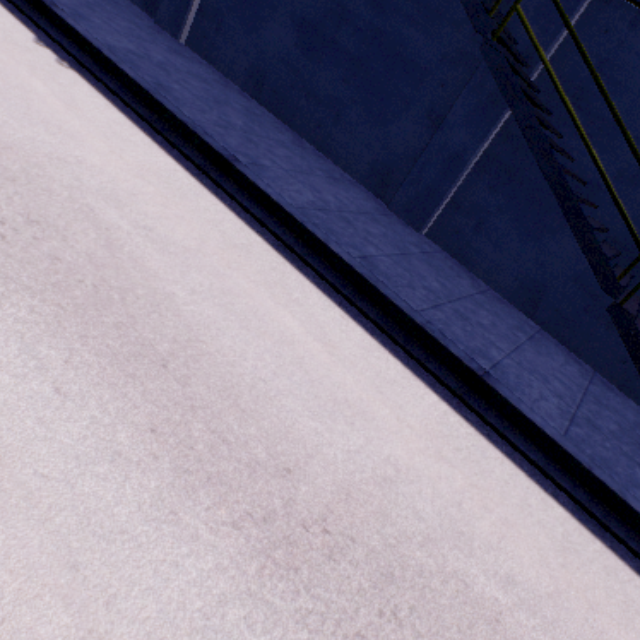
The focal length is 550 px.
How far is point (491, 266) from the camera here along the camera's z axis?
11178 mm

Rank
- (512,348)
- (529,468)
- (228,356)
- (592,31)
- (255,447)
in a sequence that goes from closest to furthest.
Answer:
(255,447)
(228,356)
(529,468)
(512,348)
(592,31)

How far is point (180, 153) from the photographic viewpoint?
8.58 meters

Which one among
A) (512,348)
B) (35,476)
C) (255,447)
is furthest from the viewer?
(512,348)

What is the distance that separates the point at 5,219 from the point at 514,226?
891 cm

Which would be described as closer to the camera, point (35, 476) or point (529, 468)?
point (35, 476)

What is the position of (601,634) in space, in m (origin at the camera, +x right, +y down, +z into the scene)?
(2.42, 2.71, 4.52)

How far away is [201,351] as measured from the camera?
476 centimetres

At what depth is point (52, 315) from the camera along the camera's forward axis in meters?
4.13

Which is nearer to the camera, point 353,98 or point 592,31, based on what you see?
point 592,31

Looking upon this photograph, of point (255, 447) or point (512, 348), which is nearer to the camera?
point (255, 447)

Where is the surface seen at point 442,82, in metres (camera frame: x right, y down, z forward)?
(2.38, -4.56, 11.28)

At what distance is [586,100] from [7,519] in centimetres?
1078

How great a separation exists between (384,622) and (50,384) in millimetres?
2707

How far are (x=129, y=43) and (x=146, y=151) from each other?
474 centimetres

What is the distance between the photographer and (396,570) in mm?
3852

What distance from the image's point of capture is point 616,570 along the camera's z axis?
5505 millimetres

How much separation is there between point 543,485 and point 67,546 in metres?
5.22

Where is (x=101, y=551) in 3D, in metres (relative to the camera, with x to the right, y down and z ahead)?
(-1.18, 1.26, 2.81)

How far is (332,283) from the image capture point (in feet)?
24.6

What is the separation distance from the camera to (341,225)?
360 inches

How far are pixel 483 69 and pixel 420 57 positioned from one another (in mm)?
1414

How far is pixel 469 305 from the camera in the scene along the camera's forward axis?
9418 mm
